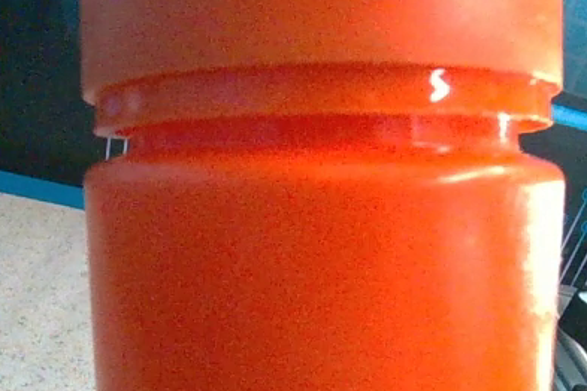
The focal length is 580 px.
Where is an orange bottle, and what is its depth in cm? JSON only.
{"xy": [323, 224], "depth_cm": 5.1}
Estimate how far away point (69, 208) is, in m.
0.60
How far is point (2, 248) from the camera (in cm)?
51.4
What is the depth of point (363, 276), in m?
0.05
